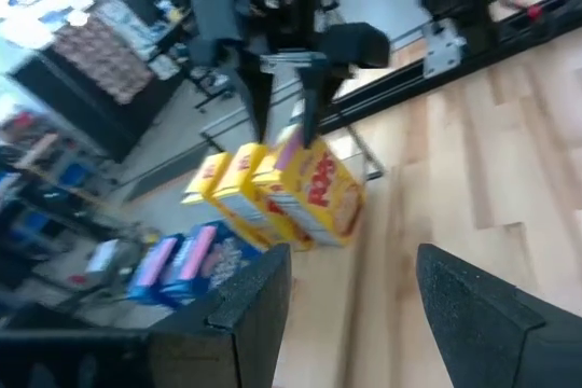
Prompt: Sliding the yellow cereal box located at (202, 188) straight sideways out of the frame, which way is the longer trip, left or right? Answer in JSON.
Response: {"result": "right"}

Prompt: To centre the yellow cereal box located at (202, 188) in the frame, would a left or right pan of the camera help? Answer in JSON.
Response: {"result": "left"}

